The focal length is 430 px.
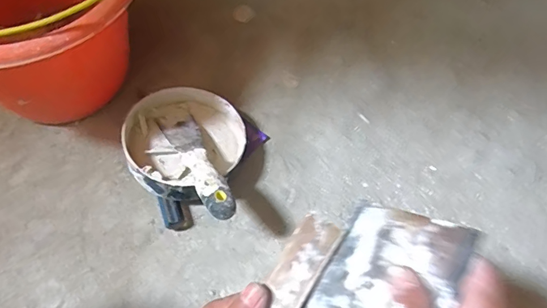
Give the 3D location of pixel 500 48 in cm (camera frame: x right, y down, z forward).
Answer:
(34.5, -16.0, 64.7)

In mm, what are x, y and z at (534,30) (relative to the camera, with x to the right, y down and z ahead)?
(406, -191, 663)

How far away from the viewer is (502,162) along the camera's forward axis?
21.97 inches

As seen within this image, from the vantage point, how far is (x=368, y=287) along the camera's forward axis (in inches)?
10.94

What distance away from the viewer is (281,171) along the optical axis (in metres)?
0.558

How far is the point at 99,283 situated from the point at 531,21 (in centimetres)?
72.9

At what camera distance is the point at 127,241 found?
519 millimetres

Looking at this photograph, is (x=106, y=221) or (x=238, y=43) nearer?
(x=106, y=221)

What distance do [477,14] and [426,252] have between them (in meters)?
0.552

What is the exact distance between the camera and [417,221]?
283 mm

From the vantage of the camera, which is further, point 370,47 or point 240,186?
point 370,47

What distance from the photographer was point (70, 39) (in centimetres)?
41.4

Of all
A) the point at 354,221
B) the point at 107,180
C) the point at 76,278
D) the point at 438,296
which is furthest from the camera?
the point at 107,180

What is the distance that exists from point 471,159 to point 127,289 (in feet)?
1.504

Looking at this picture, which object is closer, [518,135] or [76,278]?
[76,278]

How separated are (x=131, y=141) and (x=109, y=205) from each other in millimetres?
85

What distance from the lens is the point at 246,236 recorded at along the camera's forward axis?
20.54 inches

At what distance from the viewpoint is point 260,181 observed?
1.805 ft

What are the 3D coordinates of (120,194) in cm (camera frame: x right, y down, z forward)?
(-19.6, 5.2, 54.6)

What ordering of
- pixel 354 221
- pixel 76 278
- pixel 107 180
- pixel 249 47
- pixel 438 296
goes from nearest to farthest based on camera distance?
1. pixel 438 296
2. pixel 354 221
3. pixel 76 278
4. pixel 107 180
5. pixel 249 47

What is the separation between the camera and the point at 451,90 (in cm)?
60.9

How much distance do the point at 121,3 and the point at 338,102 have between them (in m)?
0.308

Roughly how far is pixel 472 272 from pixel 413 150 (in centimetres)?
33.5
